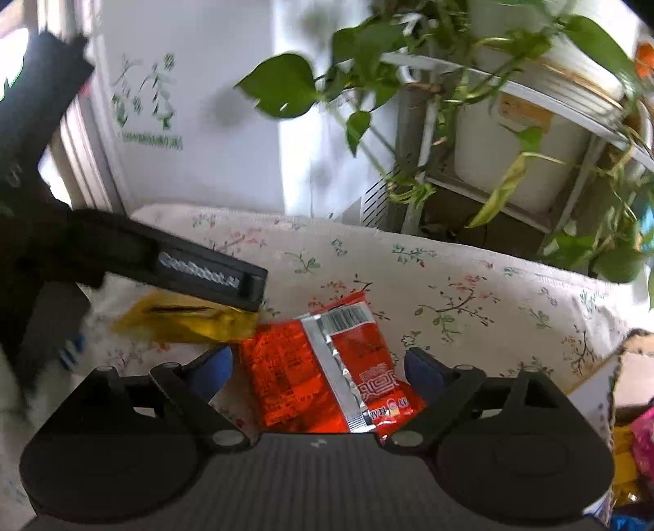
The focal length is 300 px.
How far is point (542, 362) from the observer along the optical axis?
166 mm

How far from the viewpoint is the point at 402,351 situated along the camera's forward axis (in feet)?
0.588

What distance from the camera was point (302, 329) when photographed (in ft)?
0.510

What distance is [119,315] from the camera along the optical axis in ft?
0.635

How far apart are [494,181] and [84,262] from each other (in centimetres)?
50.5

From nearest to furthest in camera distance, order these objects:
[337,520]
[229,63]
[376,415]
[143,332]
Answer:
[337,520] < [376,415] < [143,332] < [229,63]

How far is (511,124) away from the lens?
31.8cm

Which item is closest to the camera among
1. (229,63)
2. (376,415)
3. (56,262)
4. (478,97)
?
(56,262)

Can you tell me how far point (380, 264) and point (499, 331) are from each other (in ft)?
0.349

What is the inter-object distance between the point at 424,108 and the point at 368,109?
0.139m

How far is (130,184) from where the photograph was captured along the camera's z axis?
48.6cm

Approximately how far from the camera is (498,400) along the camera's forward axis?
2.87 inches

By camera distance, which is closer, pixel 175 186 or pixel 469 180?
pixel 175 186

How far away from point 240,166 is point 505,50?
0.836 feet

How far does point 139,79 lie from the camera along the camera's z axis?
0.896 feet

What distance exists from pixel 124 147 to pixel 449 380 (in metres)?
0.555

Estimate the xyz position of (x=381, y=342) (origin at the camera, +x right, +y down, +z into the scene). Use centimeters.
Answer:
(3.2, 3.2, 15.2)

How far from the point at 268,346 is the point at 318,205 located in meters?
0.210

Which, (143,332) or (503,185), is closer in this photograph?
(503,185)

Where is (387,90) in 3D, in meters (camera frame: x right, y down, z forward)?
(0.070, -0.189, 0.258)

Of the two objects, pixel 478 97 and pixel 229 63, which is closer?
pixel 478 97

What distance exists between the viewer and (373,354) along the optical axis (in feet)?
0.476

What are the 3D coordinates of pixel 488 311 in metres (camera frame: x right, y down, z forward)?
(0.128, 0.024, 0.203)
